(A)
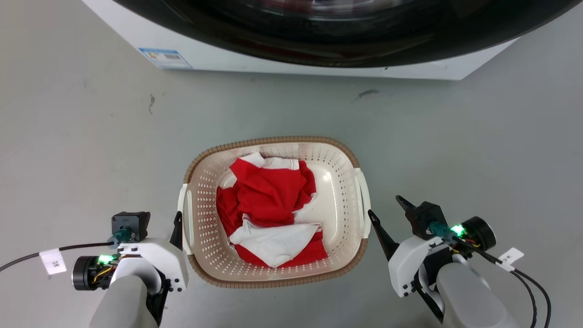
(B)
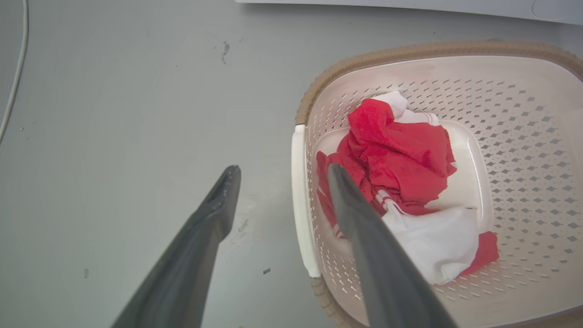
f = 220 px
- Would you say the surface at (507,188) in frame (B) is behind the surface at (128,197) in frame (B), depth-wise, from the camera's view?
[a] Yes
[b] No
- [b] No
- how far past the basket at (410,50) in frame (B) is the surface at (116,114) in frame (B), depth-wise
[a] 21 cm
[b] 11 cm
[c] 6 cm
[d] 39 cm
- [a] 21 cm
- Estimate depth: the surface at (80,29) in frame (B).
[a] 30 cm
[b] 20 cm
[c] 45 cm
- [c] 45 cm
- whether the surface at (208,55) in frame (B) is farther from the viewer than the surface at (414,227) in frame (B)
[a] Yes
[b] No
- [a] Yes
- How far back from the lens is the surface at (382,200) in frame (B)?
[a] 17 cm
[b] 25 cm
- [b] 25 cm
